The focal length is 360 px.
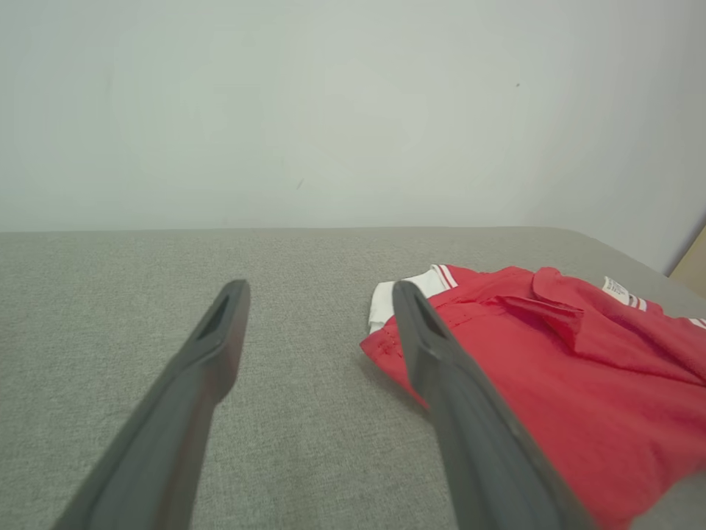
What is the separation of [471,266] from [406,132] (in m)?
0.329

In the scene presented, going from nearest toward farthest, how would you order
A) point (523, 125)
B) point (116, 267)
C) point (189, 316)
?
point (189, 316)
point (116, 267)
point (523, 125)

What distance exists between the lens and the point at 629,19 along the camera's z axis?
2.350 feet

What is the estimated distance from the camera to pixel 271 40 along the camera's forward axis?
493 millimetres

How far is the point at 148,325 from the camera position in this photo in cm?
23.4

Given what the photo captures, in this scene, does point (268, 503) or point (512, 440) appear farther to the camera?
point (268, 503)

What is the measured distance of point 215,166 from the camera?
21.26 inches

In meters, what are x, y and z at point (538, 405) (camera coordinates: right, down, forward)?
(0.123, 0.093, 0.246)

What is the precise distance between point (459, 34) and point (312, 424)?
63.7 cm

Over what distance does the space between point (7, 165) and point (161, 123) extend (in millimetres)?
216

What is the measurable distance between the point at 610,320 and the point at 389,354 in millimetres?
214

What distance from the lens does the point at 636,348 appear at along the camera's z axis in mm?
298

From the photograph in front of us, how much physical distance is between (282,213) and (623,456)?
535 millimetres

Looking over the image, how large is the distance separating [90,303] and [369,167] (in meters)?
0.503

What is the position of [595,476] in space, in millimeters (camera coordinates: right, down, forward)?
(132, 115, 200)

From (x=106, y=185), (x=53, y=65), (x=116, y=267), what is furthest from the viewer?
(x=106, y=185)

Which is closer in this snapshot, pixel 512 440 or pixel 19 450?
pixel 512 440

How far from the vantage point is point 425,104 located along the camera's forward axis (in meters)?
0.633

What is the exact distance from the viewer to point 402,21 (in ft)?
1.816

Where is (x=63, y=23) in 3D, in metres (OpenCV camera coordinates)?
(-0.348, -0.296, 0.389)

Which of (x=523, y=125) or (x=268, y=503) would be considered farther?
(x=523, y=125)

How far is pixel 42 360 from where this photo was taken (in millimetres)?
193

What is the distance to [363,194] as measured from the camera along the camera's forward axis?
2.194 feet
